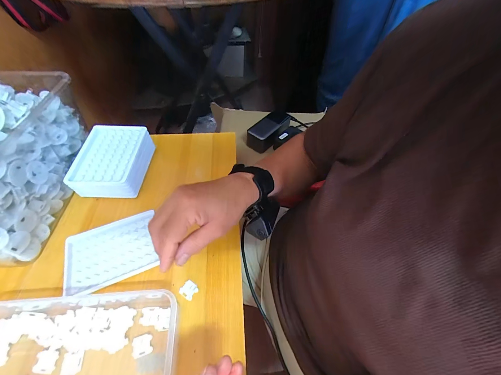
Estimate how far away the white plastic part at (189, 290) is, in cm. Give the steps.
Endpoints: (195, 283), (183, 297)
Real span ≈ 2.5 cm
Apparent span = √((195 - 183)² + (297 - 283)²) = 18 px
Focal length ≈ 220 px
Depth = focal length × real span / apparent span = 220 × 2.5 / 18 = 30.6 cm
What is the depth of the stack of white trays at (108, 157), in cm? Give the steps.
Endpoints: (64, 183), (146, 129)
Real span ≈ 17.6 cm
Apparent span = √((146 - 64)² + (183 - 129)²) = 98 px
Depth = focal length × real span / apparent span = 220 × 17.6 / 98 = 39.5 cm
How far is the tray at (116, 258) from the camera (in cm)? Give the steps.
Endpoints: (62, 295), (153, 211)
Real span ≈ 18.3 cm
Apparent span = √((153 - 62)² + (295 - 211)²) = 124 px
Depth = focal length × real span / apparent span = 220 × 18.3 / 124 = 32.5 cm
